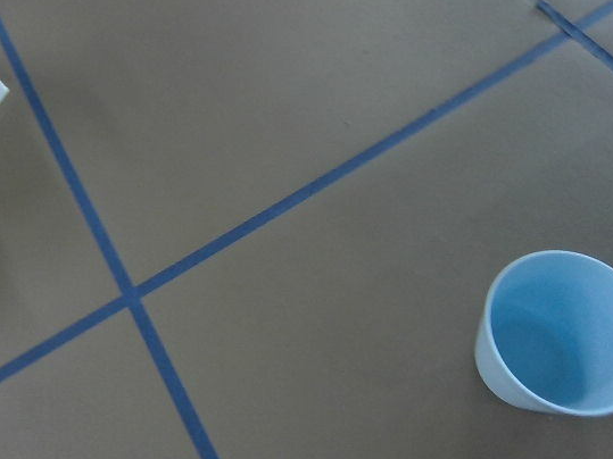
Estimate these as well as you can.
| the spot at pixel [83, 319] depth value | 36 cm |
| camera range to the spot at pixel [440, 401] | 32 cm |
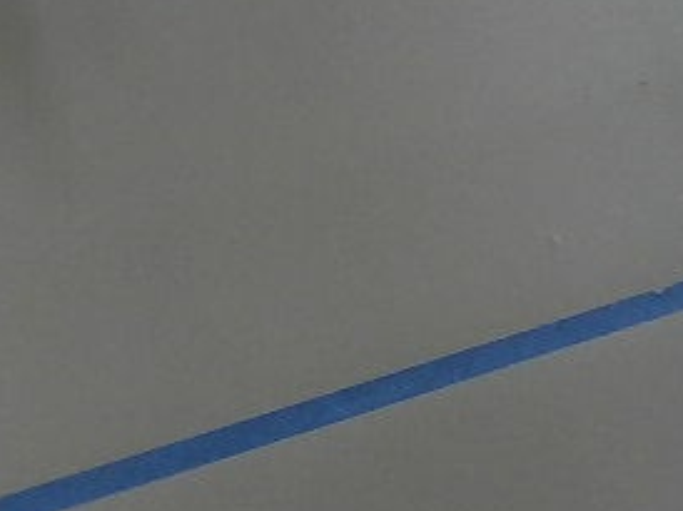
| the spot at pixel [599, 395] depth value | 38 cm |
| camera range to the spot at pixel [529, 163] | 41 cm |
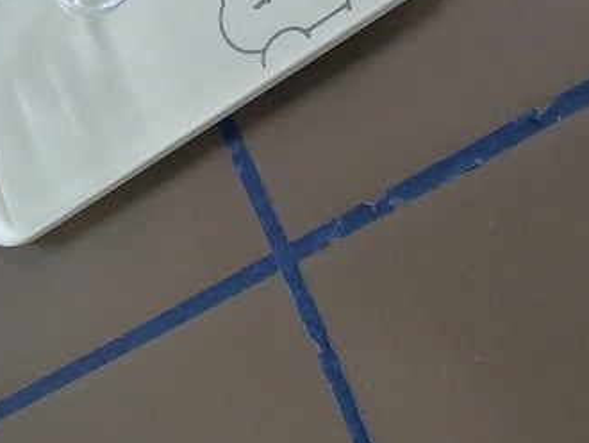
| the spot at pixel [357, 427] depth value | 37 cm |
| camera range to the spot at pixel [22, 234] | 46 cm |
